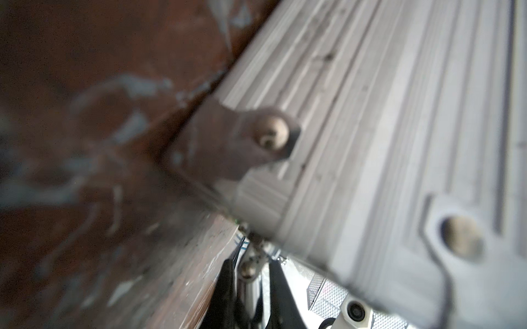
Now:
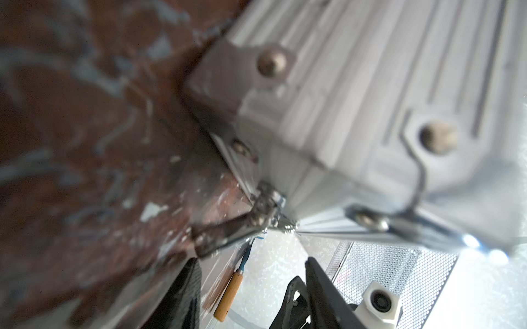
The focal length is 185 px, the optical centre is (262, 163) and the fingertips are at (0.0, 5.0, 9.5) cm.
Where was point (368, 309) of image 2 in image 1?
[345, 319]
